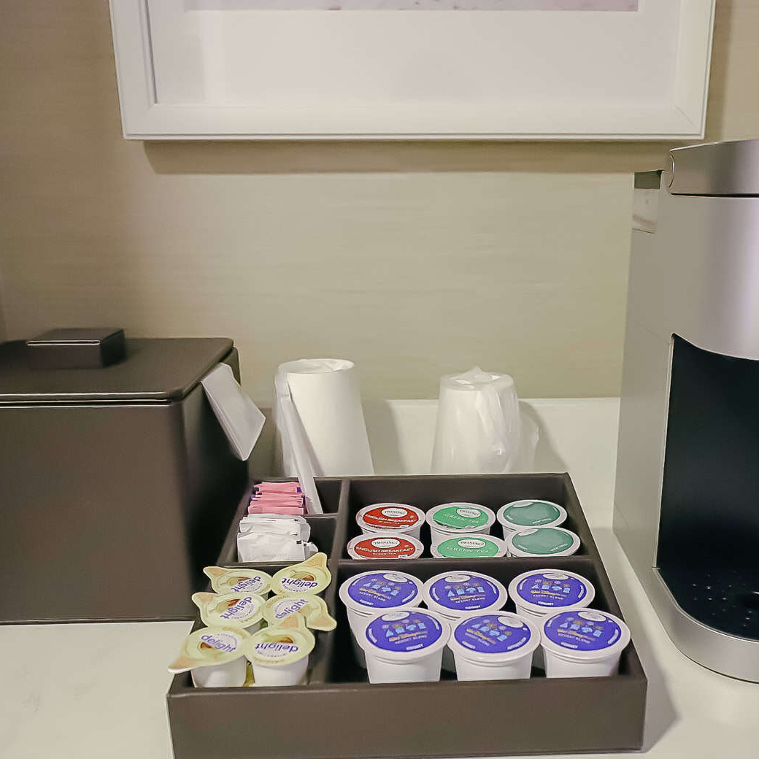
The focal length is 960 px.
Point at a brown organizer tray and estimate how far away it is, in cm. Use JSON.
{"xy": [414, 706], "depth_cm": 49.3}
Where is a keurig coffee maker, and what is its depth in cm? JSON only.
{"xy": [749, 381], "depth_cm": 60.5}
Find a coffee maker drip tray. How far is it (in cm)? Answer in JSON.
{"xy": [753, 600], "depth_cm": 60.1}
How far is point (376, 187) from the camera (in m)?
0.758
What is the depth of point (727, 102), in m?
0.755
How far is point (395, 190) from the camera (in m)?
0.760
